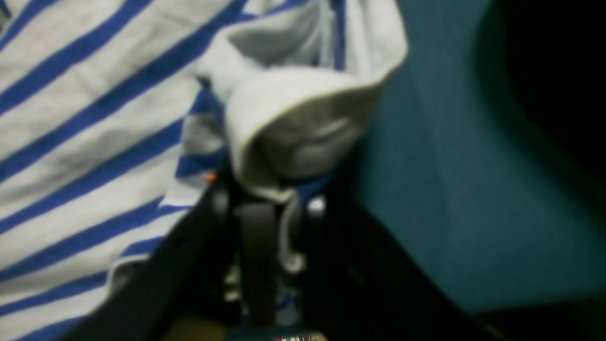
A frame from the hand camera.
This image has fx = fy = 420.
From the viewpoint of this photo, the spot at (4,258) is 14.6 cm away.
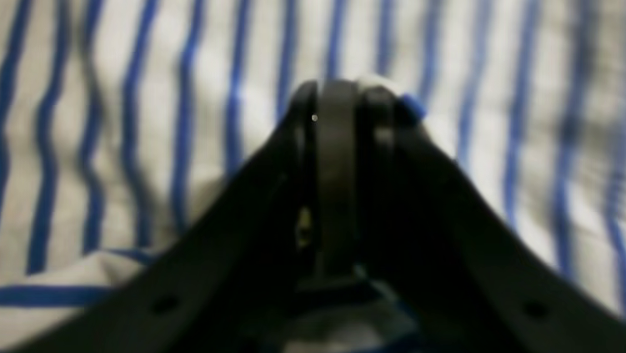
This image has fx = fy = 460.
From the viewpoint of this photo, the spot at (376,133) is 9.5 cm away.
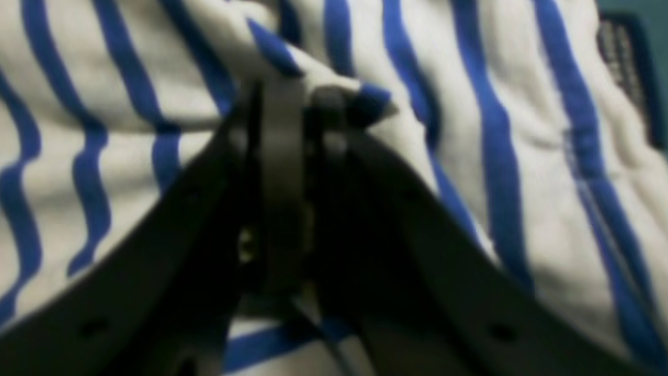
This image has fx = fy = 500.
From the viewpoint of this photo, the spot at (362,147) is 9.5 cm away.
